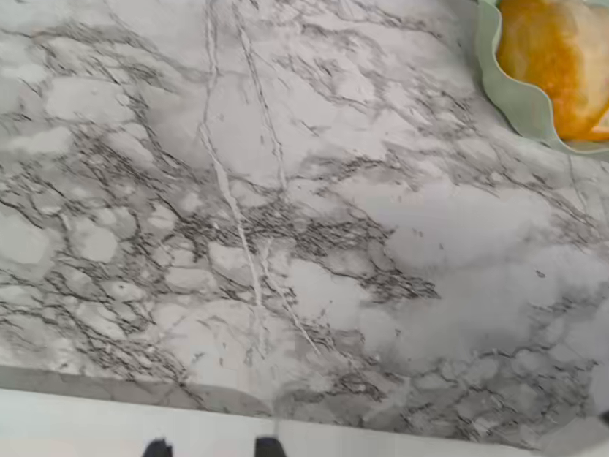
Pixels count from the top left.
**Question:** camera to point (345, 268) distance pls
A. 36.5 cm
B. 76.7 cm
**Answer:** A

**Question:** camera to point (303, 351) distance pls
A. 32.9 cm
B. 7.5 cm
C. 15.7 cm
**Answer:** A

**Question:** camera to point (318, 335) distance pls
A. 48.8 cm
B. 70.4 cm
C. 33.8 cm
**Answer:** C

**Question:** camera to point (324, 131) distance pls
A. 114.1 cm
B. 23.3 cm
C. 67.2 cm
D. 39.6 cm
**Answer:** D

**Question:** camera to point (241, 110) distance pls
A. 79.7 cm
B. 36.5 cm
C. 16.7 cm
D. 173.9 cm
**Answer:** B

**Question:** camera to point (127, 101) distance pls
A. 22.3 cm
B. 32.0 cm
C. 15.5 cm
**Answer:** B

